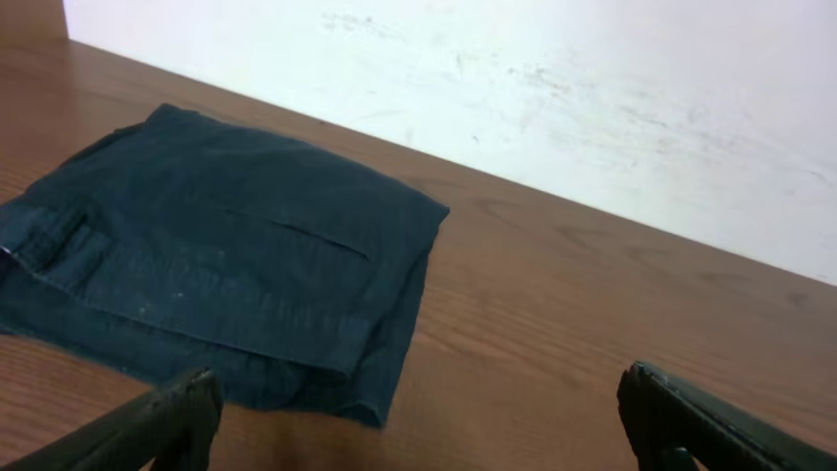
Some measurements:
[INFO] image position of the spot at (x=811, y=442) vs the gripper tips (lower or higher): lower
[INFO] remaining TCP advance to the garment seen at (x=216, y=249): 6.7in
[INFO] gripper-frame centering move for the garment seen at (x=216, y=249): 5.2in left and 2.1in down
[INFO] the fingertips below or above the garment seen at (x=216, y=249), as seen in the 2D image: below
